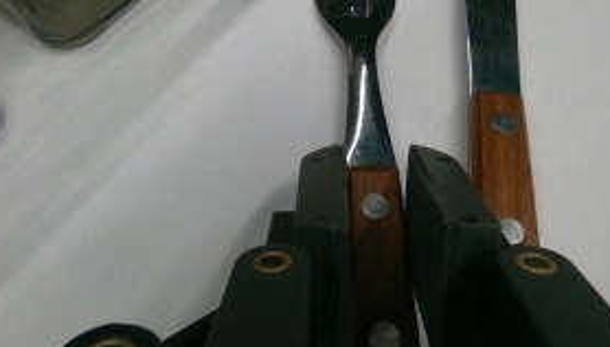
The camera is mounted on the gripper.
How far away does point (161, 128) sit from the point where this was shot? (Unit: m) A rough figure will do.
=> about 0.13 m
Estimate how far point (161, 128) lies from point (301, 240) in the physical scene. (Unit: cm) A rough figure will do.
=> about 7 cm
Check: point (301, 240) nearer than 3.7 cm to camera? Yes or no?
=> no
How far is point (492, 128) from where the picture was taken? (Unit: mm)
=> about 111 mm
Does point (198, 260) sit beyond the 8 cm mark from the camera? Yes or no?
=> yes
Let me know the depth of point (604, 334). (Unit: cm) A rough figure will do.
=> about 5 cm
